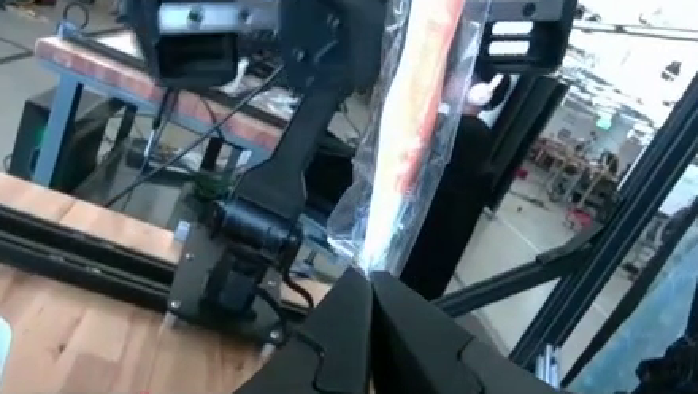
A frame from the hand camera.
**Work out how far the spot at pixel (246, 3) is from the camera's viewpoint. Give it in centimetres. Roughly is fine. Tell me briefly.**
Relative to the camera, the spot at pixel (246, 3) sits at a depth of 22 cm.

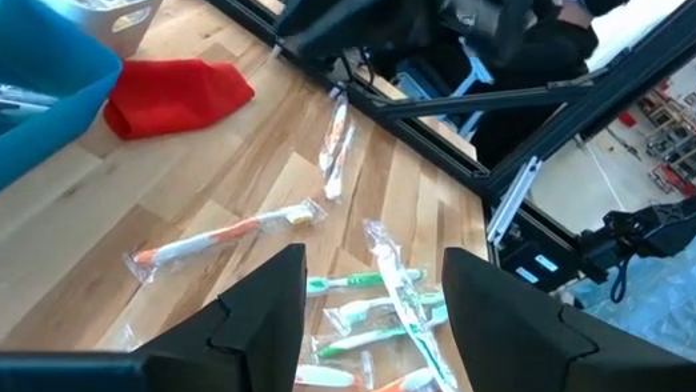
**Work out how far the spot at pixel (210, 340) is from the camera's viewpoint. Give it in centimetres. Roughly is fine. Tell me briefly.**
Relative to the camera, the spot at pixel (210, 340) sits at a depth of 6 cm.

